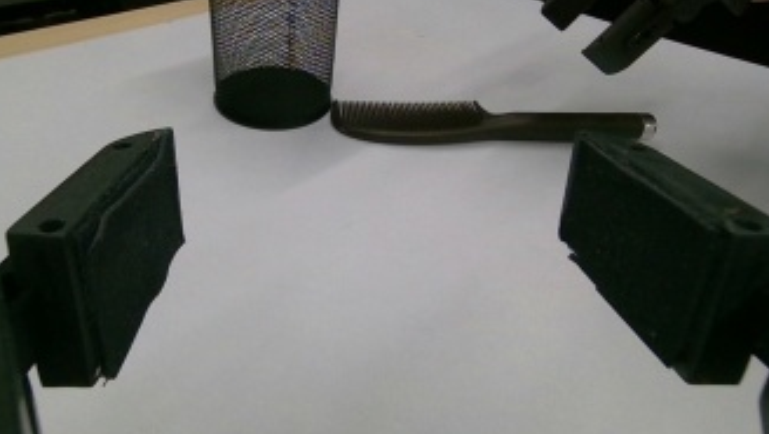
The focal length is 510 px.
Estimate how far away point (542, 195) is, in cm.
30.0
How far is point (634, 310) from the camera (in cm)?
8.6
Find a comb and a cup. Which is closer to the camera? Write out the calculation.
Comb: at (488, 123), depth ≈ 34.4 cm
Cup: at (273, 29), depth ≈ 29.5 cm
Comparison: 29.5 < 34.4
Closer to the camera: cup
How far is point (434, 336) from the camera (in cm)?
21.4
